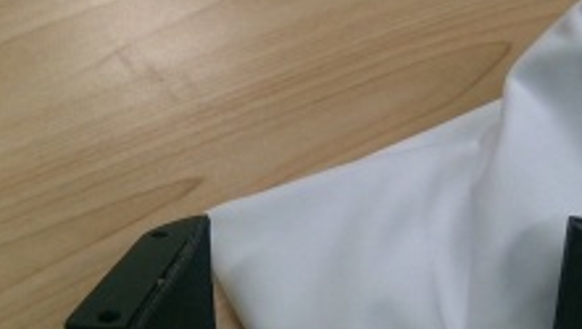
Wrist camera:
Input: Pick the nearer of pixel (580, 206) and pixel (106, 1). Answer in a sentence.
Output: Comparing pixel (580, 206) and pixel (106, 1), the smaller distance from the camera belongs to pixel (580, 206).
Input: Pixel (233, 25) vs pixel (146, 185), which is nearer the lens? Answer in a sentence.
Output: Between pixel (233, 25) and pixel (146, 185), the one more in the foreground is pixel (146, 185).
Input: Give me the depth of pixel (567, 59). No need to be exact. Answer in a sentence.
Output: Seen from the camera, pixel (567, 59) lies at a depth of 5 inches.
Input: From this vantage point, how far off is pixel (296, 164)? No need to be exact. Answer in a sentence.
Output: The depth at pixel (296, 164) is 5 inches.
